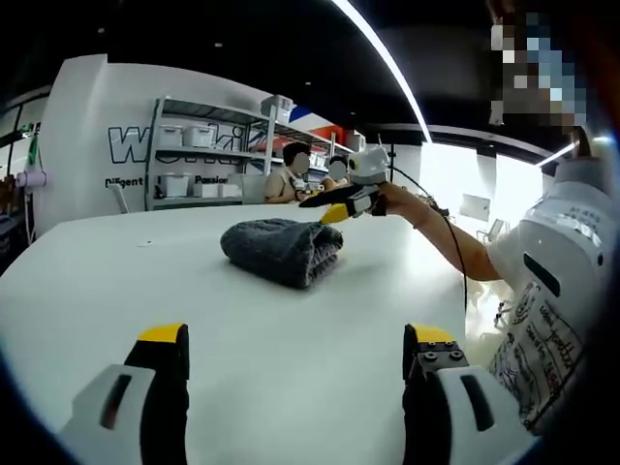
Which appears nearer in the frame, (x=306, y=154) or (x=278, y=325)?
(x=278, y=325)

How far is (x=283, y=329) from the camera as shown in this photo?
0.202m

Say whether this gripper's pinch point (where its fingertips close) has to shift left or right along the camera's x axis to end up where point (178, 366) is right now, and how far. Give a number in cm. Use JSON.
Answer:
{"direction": "left", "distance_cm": 5.6}

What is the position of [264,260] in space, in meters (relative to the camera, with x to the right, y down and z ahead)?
(-0.059, 0.039, 0.301)

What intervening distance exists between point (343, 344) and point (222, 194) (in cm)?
245.0

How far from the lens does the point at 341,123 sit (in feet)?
15.738

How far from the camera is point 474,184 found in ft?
13.350

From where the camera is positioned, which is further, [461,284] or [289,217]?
[289,217]

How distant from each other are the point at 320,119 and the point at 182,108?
11.326ft

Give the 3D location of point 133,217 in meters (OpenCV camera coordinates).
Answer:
(-0.753, -0.074, 0.666)

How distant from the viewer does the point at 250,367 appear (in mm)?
144

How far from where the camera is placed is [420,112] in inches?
113.96

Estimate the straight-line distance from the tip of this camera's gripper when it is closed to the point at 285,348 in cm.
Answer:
7.8

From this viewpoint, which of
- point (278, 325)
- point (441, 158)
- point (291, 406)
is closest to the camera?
point (291, 406)

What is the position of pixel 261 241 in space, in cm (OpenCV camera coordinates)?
(-6.7, 1.1, 31.2)

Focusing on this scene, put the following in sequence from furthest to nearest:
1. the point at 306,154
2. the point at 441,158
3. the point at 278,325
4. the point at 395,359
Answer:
the point at 441,158 > the point at 306,154 > the point at 278,325 > the point at 395,359

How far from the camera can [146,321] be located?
16.4cm

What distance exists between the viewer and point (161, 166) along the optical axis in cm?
205.2

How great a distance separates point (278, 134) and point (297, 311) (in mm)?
3683

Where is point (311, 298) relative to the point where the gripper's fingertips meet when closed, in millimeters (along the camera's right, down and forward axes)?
(12, 38, 147)

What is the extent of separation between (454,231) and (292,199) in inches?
60.11

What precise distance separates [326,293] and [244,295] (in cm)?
11.7

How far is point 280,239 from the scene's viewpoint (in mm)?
309

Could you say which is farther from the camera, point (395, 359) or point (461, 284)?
point (461, 284)

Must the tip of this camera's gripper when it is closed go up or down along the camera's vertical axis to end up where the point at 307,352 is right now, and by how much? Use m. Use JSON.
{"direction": "down", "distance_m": 0.062}

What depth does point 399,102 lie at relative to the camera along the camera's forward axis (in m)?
3.396

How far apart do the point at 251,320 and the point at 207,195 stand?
92.07 inches
